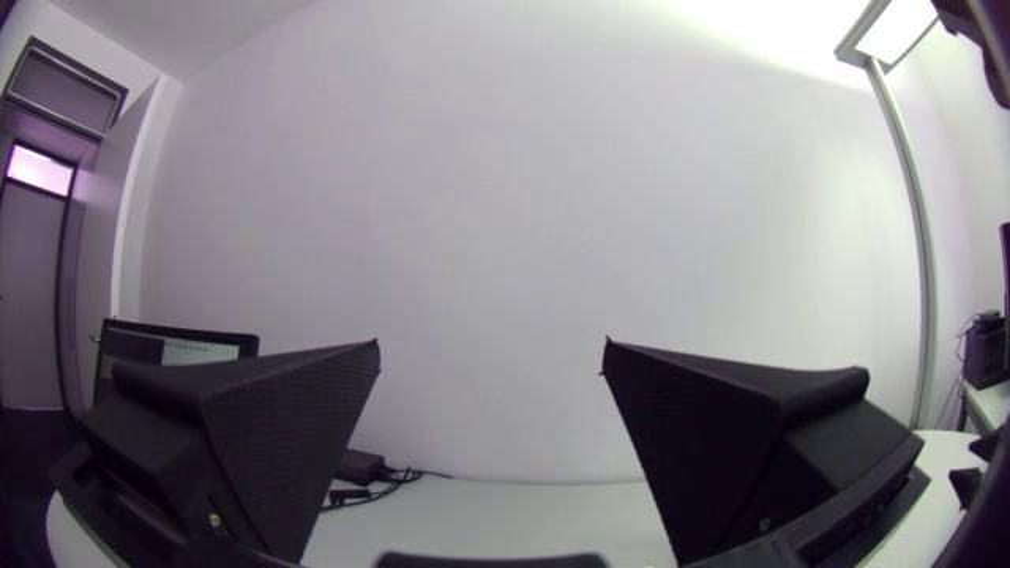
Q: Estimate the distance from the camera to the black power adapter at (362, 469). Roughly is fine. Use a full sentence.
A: As far as I can tell, the black power adapter at (362, 469) is 776 mm from the camera.
